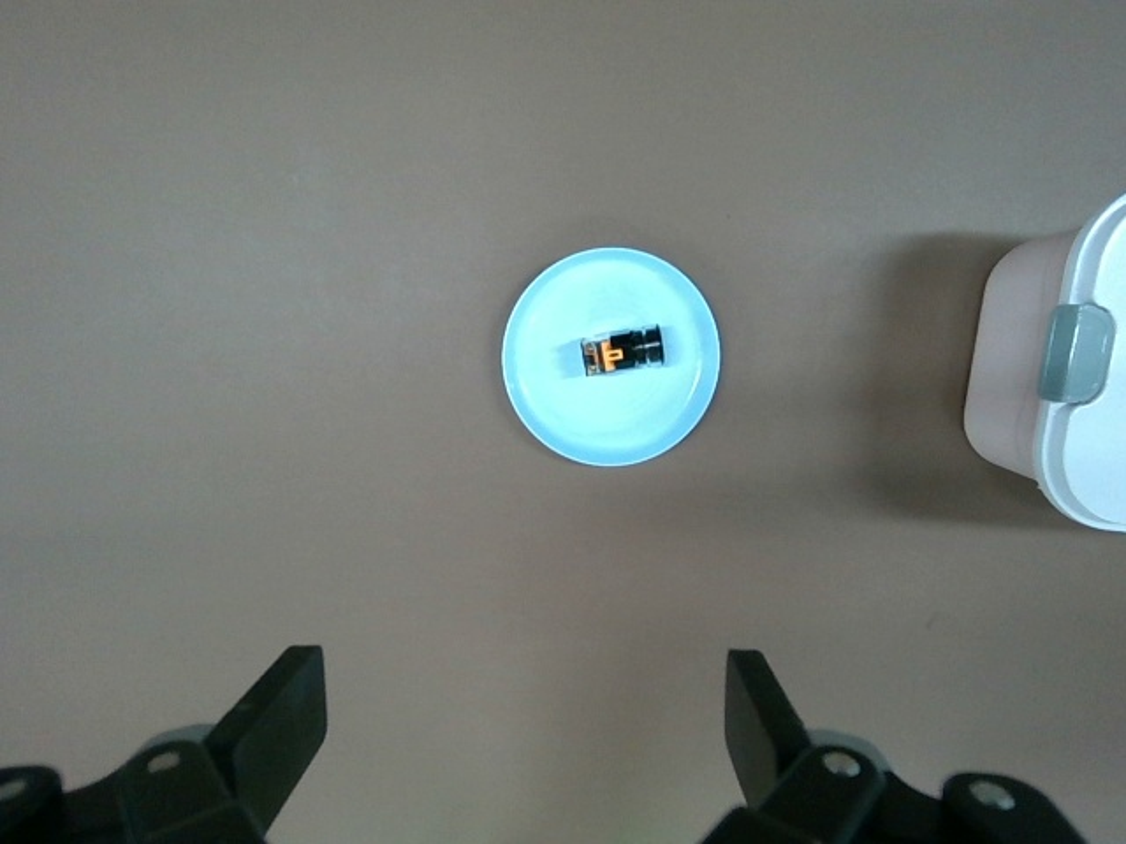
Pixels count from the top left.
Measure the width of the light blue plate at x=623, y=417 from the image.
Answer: 0.187m
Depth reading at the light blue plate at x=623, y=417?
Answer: 0.604m
